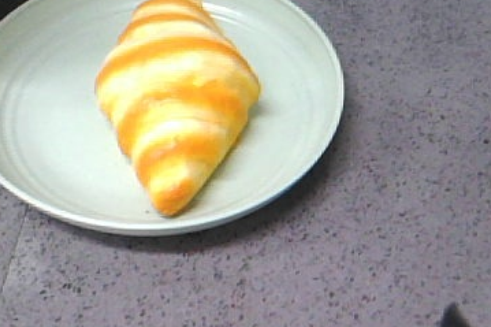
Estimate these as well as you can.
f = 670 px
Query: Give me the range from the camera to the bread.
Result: Approximately 32.1cm.
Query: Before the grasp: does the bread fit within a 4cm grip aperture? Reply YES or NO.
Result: NO.
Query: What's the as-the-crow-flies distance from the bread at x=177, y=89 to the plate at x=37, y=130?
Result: Approximately 8.6cm.
